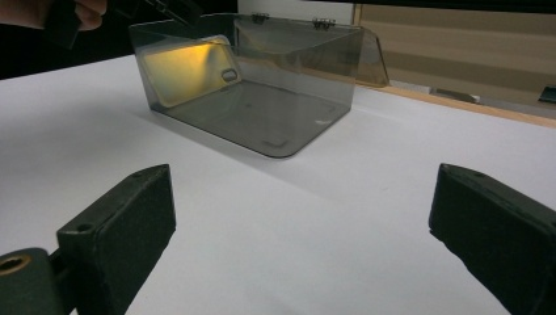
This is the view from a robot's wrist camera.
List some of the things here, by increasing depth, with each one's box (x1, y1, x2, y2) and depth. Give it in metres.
transparent plastic box: [130, 14, 363, 158], 0.236 m
yellow phone case: [140, 35, 241, 108], 0.301 m

